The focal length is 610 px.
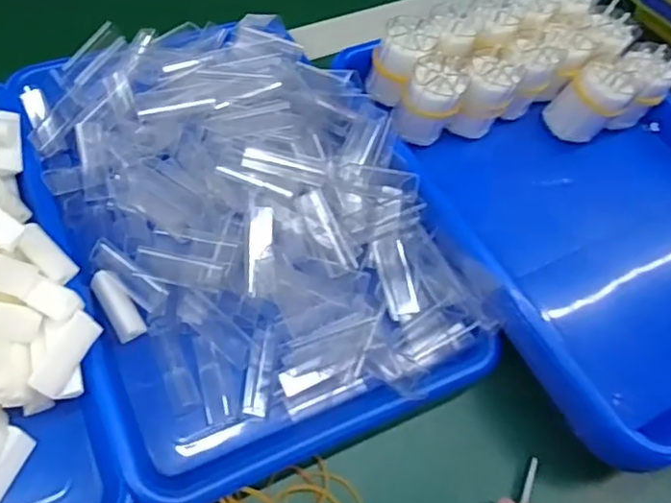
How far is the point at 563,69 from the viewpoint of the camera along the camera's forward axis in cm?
51.4

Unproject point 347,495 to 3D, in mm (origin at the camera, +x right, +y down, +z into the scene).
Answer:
(1, 136, 385)

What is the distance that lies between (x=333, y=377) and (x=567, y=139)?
11.27 inches

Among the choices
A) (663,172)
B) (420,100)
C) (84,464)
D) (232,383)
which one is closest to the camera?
(84,464)

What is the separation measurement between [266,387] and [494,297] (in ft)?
0.51

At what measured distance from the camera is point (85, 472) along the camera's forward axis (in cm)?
34.4

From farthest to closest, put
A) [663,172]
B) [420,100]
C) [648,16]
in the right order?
1. [648,16]
2. [663,172]
3. [420,100]

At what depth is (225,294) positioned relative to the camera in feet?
1.29

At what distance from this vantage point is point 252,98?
43.2cm

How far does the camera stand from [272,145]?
42.3cm

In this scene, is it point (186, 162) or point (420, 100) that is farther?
point (420, 100)

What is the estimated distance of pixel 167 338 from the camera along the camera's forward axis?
15.03 inches

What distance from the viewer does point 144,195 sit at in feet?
1.27

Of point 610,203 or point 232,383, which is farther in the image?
point 610,203

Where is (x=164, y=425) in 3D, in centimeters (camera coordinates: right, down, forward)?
(-10.3, 10.2, 36.7)

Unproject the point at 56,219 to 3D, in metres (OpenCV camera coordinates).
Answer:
(-0.186, -0.020, 0.380)

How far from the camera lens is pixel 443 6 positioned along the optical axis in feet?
1.58

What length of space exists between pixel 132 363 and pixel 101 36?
0.25m

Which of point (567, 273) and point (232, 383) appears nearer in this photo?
point (232, 383)

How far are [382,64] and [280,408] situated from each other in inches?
10.23

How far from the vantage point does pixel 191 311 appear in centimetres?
38.2

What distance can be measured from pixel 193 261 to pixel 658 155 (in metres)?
0.39

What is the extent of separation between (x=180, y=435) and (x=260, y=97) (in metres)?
0.23
